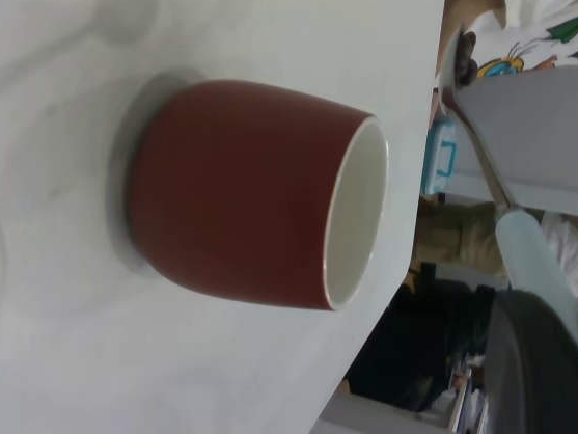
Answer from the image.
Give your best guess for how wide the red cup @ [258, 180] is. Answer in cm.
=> roughly 11.1 centimetres
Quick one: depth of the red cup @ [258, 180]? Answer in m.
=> roughly 0.227 metres
